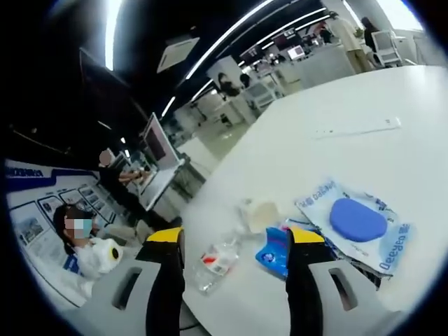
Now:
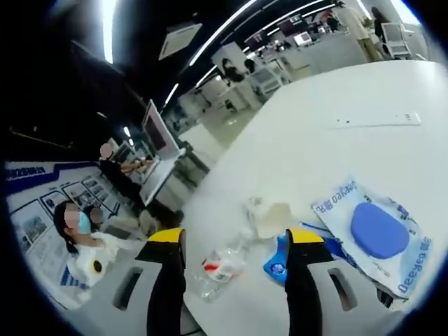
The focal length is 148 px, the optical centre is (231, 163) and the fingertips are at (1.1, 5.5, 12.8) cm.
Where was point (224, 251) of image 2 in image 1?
[221, 245]
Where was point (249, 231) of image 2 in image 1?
[241, 228]
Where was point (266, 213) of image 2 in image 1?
[256, 210]
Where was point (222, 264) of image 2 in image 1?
[219, 256]
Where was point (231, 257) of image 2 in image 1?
[227, 250]
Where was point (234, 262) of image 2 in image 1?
[229, 255]
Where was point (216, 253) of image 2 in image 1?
[214, 246]
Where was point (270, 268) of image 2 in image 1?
[261, 257]
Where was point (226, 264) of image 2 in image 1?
[223, 256]
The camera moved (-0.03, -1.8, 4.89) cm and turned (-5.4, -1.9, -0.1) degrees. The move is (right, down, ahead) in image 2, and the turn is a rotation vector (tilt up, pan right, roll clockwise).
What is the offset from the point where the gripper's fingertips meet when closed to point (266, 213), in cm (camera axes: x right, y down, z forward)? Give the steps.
Same point in image 1: (256, 210)
Lens distortion: small
With the camera's turn undone = (256, 210) rotated by (5.4, 1.9, 0.1) degrees = (260, 195)
Parallax in y = 195 - 213 = -18 px
Pixels from centre = 195 - 163 = 32 px
Depth = (focal length * move down - pixels from centre * move ahead) / parallax = (148 * (-1.8) - 32 * 4.89) / (-18) = (-266.4 - 156.48) / (-18) = -422.88 / (-18) = 23.5 cm
Right of the camera: about 5.8 cm
Down from the camera: about 8.3 cm
Offset = (right, down, depth) - fingertips = (5.8, 8.3, 23.5) - (1.1, 5.5, 12.8) = (4.7, 2.8, 10.7) cm
Would closing now pinch that exact spot? no
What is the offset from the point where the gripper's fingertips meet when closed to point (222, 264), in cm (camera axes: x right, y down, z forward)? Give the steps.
Same point in image 1: (219, 256)
Lens distortion: too large to triangulate
Depth by eye: about 21.0 cm
Right of the camera: about -1.7 cm
Down from the camera: about 17.1 cm
Offset = (right, down, depth) - fingertips = (-1.7, 17.1, 21.0) - (1.1, 5.5, 12.8) = (-2.8, 11.6, 8.2) cm
Would closing now pinch that exact spot? no
